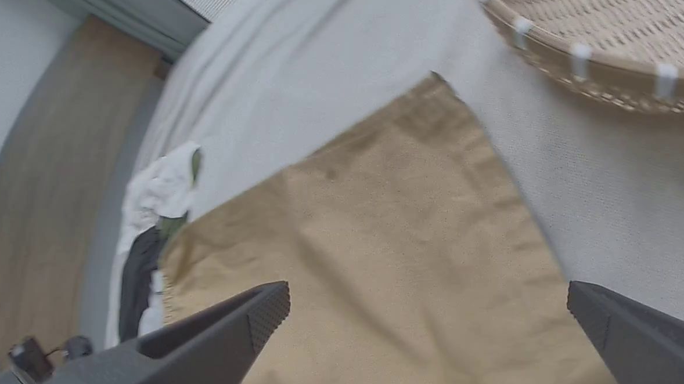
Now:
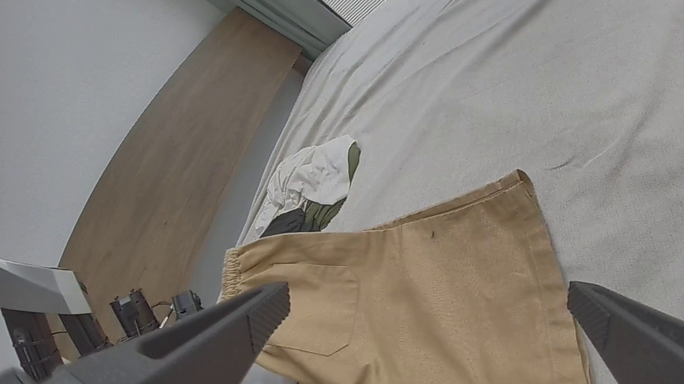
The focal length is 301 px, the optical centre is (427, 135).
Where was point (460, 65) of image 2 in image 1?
[286, 53]
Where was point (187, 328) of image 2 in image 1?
on the gripper
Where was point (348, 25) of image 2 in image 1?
[207, 23]
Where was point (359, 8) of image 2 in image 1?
[222, 4]
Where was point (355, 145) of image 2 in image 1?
[198, 151]
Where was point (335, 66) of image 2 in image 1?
[191, 68]
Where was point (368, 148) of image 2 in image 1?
[209, 151]
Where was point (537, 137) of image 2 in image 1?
[339, 118]
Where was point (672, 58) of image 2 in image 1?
[468, 20]
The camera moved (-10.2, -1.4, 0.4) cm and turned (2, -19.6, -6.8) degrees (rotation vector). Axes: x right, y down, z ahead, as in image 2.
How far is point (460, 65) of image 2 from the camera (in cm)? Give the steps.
In image 1: (286, 53)
Lens distortion: too large to triangulate
Estimated depth ≈ 49.4 cm
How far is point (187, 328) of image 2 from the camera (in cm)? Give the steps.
In image 1: it moves with the camera, so can't triangulate
Estimated depth ≈ 5.1 cm
